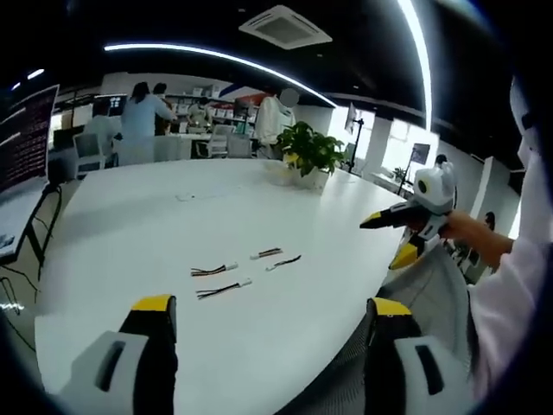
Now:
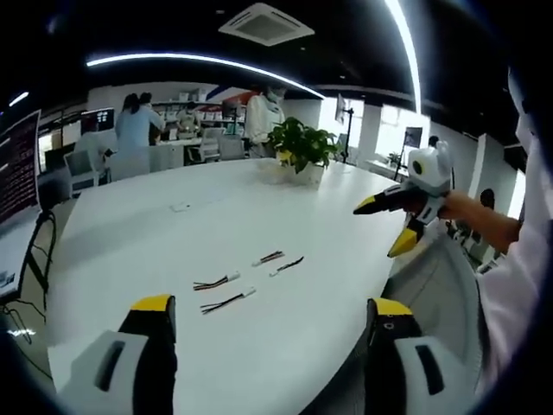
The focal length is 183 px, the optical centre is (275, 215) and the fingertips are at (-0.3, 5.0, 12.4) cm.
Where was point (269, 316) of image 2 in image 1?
[263, 307]
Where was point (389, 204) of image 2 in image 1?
[393, 220]
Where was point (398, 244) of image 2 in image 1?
[399, 257]
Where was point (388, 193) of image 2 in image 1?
[393, 210]
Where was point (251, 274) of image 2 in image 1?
[249, 266]
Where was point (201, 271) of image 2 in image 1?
[200, 259]
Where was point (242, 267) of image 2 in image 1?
[240, 259]
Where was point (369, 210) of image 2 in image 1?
[374, 225]
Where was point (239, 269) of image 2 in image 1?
[237, 260]
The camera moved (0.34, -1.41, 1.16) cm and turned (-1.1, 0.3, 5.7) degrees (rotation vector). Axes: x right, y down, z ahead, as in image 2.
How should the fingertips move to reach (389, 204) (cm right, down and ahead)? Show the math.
Same point in image 1: (393, 220)
Lens distortion: too large to triangulate
Depth by eye ≈ 26.0 cm
Right of the camera ≈ 18.9 cm
Down from the camera ≈ -1.8 cm
Offset = (right, down, depth) - fingertips = (18.9, -1.8, 26.0) - (-0.3, 5.0, 12.4) = (19.2, -6.8, 13.6) cm
Between the fingers? no
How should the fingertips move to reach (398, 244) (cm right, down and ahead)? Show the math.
Same point in image 1: (399, 257)
Lens distortion: too large to triangulate
Depth by eye ≈ 20.5 cm
Right of the camera ≈ 16.8 cm
Down from the camera ≈ 4.0 cm
Offset = (right, down, depth) - fingertips = (16.8, 4.0, 20.5) - (-0.3, 5.0, 12.4) = (17.1, -1.0, 8.1) cm
Between the fingers? no
